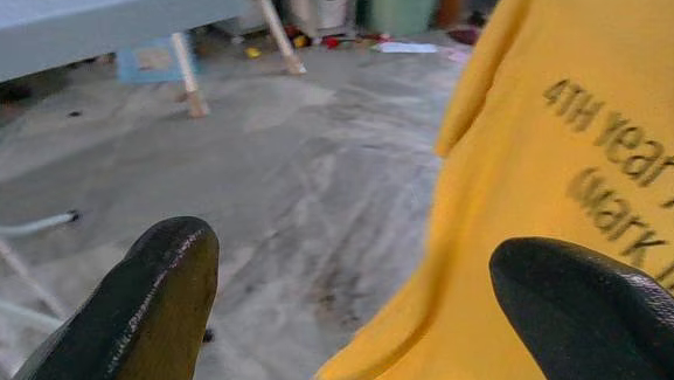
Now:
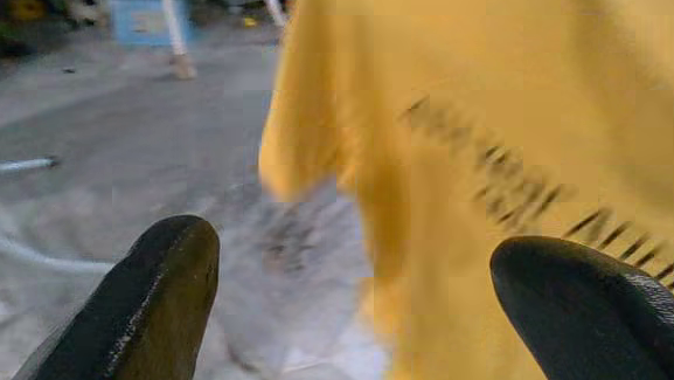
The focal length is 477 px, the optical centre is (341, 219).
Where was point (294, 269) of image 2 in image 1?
[349, 321]
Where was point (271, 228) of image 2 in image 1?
[317, 278]
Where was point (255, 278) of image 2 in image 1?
[311, 335]
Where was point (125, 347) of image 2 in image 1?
on the gripper
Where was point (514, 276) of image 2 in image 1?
on the gripper
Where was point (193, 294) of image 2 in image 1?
on the gripper
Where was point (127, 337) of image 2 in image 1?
on the gripper
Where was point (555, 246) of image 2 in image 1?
on the gripper
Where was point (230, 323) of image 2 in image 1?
out of view
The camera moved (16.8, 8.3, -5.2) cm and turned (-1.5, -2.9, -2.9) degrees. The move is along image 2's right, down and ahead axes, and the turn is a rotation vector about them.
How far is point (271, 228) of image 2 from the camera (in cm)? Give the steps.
In image 1: (317, 278)
Lens distortion: small
Corrected for the turn = (317, 278) rotated by (1.5, 2.9, 2.9) degrees = (339, 265)
Shift in x = 339 - 271 = 68 px
Pixels from centre = 339 - 341 = -2 px
Depth = (focal length · move right - pixels from centre · move ahead) / shift = (477 · 16.8 - (-2) · (-5.2)) / 68 = (8013.6 - 10.4) / 68 = 8003.2 / 68 = 117.7 cm
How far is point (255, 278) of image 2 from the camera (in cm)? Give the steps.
In image 1: (311, 335)
Lens distortion: small
Corrected for the turn = (311, 335) rotated by (1.5, 2.9, 2.9) degrees = (330, 321)
Shift in x = 330 - 255 = 75 px
Pixels from centre = 330 - 341 = -11 px
Depth = (focal length · move right - pixels from centre · move ahead) / shift = (477 · 16.8 - (-11) · (-5.2)) / 75 = (8013.6 - 57.2) / 75 = 7956.4 / 75 = 106.1 cm
